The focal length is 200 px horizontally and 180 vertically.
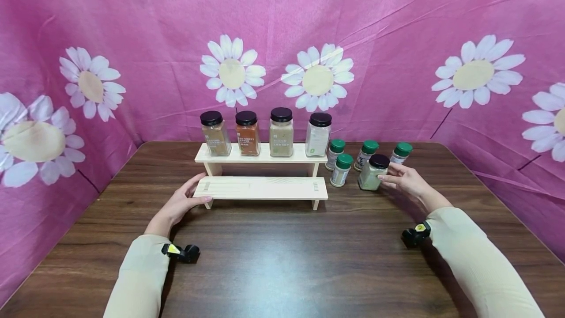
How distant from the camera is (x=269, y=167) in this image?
562 mm

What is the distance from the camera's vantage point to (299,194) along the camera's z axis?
0.452 meters

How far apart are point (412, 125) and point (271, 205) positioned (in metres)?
0.526

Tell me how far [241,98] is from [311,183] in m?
0.321

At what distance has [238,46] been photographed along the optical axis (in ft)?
1.644

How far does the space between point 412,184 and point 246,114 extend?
37.6 centimetres

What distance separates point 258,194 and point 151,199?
274 millimetres

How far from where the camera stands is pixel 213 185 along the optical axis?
0.469 metres

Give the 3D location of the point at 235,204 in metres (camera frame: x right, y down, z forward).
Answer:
(-0.103, 0.120, 0.492)

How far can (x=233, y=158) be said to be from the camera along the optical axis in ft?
1.506

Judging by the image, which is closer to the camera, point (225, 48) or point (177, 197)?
point (177, 197)

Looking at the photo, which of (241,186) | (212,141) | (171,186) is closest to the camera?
(212,141)

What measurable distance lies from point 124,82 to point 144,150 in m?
0.220

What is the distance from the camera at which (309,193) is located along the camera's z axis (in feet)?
1.487

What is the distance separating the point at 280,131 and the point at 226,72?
0.272 meters

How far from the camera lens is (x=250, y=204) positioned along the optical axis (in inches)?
19.31

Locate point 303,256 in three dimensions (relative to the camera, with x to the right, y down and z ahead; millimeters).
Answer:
(50, 212, 399)

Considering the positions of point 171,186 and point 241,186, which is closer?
point 241,186

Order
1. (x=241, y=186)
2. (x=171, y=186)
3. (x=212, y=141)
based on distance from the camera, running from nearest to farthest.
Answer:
(x=212, y=141), (x=241, y=186), (x=171, y=186)

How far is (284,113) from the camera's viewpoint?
0.396 meters

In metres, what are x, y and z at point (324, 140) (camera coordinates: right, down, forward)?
(0.095, -0.044, 0.422)

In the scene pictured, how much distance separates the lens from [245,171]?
57.7 centimetres

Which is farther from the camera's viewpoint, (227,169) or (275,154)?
(227,169)
